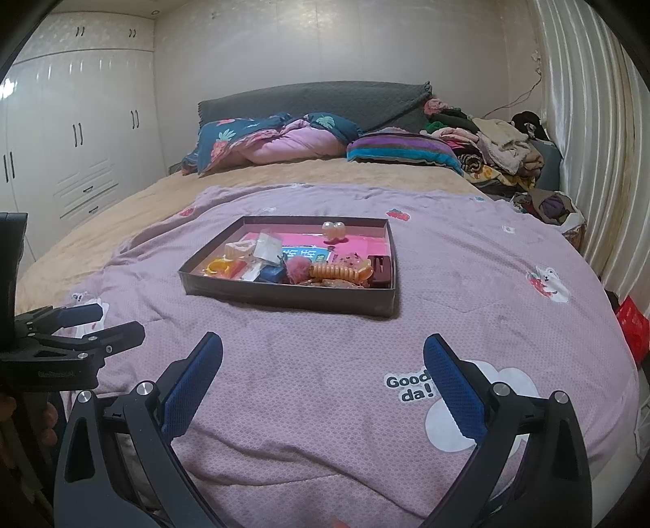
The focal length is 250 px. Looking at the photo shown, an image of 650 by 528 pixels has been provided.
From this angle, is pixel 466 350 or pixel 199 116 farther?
pixel 199 116

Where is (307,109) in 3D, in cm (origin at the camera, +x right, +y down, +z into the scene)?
(-13.3, -134.9, 183.8)

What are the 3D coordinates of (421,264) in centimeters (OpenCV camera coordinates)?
(15.5, -0.4, 37.0)

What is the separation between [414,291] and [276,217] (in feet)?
1.02

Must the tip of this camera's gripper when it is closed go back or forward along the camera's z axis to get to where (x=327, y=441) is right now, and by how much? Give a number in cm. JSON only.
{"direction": "forward", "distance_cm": 3.9}

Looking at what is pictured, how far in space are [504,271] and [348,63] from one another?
7.614 feet

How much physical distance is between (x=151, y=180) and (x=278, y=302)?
287.6cm

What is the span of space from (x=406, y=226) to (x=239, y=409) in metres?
0.44

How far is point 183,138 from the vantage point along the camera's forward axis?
7.259 ft

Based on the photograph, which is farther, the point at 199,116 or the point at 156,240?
the point at 199,116

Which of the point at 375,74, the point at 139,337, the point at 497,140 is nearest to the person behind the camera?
the point at 139,337

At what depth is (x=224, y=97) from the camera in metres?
1.87

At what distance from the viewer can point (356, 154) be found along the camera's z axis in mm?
1202

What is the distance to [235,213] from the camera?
0.59 metres

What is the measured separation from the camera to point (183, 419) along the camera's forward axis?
0.07 m

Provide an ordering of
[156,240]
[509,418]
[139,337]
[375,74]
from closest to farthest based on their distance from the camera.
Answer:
[509,418]
[139,337]
[156,240]
[375,74]

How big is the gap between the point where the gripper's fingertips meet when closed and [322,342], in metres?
0.14

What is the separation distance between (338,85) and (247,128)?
1.11 m

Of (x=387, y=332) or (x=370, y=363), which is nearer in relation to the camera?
(x=370, y=363)

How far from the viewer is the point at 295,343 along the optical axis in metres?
0.26

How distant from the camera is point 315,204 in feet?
2.04

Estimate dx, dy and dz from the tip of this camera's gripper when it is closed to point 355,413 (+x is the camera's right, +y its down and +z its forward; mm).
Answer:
(27, 92, 61)

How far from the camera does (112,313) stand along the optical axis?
0.966 feet

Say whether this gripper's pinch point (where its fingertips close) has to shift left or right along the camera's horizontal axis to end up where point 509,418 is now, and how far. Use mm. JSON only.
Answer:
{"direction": "right", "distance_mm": 53}

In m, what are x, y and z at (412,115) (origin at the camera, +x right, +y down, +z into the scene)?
(0.755, -1.279, 1.730)

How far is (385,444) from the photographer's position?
0.540 ft

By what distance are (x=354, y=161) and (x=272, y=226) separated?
904 mm
